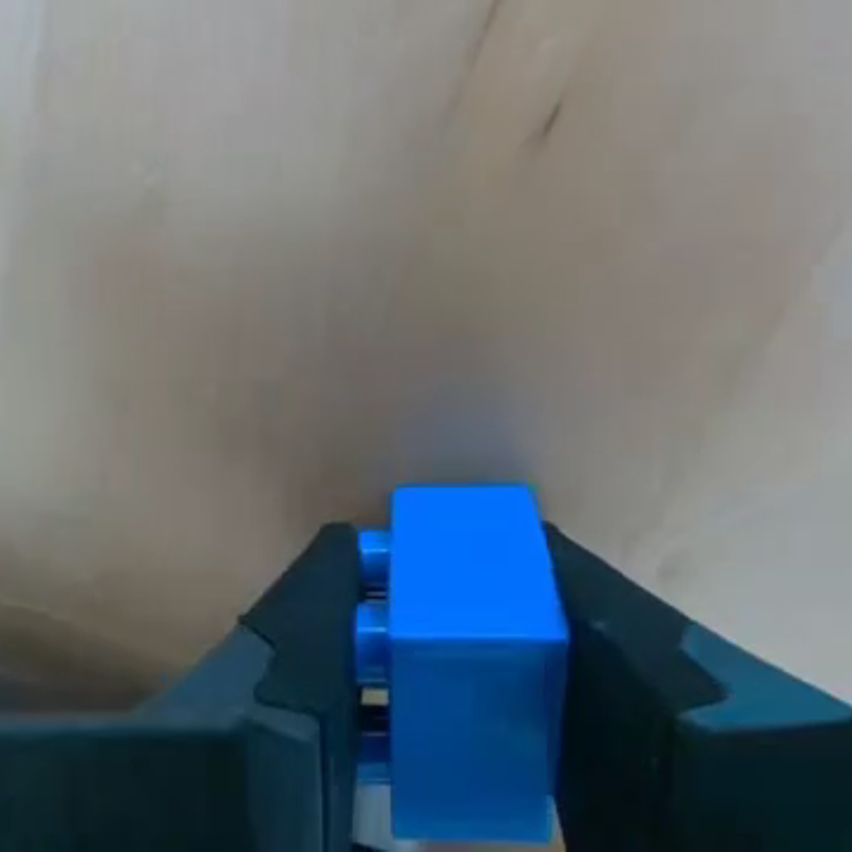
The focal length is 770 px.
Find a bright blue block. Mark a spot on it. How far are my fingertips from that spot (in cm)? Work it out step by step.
Where the fingertips would meet: at (434, 569), depth ≈ 11.0 cm
Bright blue block: at (474, 640), depth ≈ 7.7 cm
Forward = object depth − fingertip depth = 7.7 − 11.0 = -3.3 cm
Right of the fingertips ≈ 0.1 cm
Down from the fingertips ≈ 0.2 cm
Distance = √(forward² + right² + down²) = √((-3.3)² + 0.1² + 0.2²) = 3.3 cm
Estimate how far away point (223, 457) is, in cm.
10.8
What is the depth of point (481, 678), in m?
0.08
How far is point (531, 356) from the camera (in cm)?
10.0
